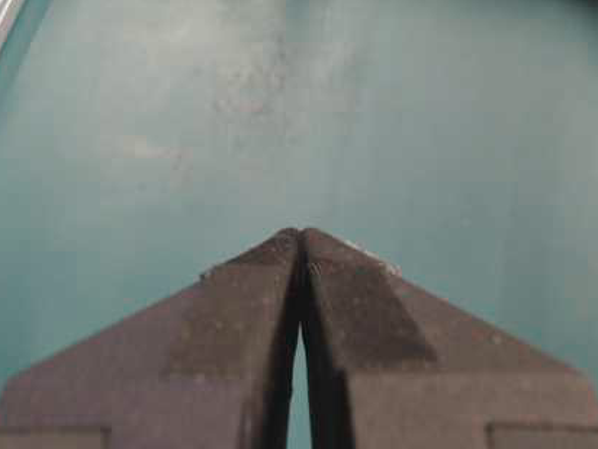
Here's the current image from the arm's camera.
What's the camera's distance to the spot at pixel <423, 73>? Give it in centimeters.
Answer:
approx. 33.2 centimeters
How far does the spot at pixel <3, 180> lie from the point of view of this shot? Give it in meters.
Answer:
approx. 0.292 meters
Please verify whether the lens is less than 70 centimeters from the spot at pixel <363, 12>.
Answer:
yes
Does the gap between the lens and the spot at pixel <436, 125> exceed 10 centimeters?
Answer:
yes
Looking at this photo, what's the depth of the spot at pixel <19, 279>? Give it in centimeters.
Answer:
approx. 27.5 centimeters
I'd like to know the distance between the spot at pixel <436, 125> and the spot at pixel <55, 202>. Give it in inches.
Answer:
approx. 5.1 inches
